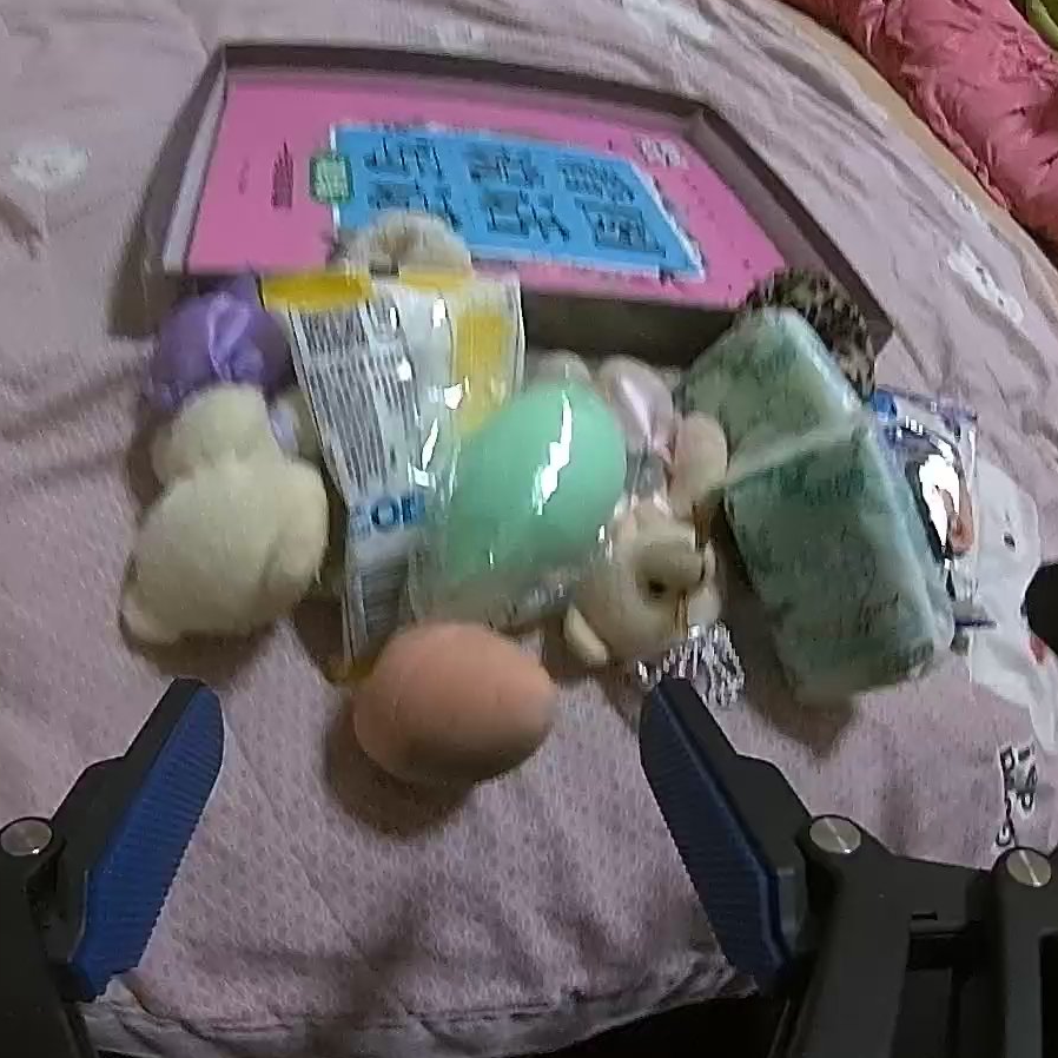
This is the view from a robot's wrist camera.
Left or right: in which direction does the cream plush need to move to be horizontally centred, with the camera kept still?
right

Hey, can you tell me if the mint sponge located at column 534, row 488 is wider than 8.5 centimeters? Yes or no?
no

left or right: which way does the peach sponge located at column 453, row 702 go to reach the cream plush?
left

If you start at the peach sponge located at column 453, row 702 and move toward the mint sponge located at column 534, row 488 in the picture, do you go down or up?
up

left or right: which way does the cream plush go to reach the mint sponge located at column 534, row 488?
right

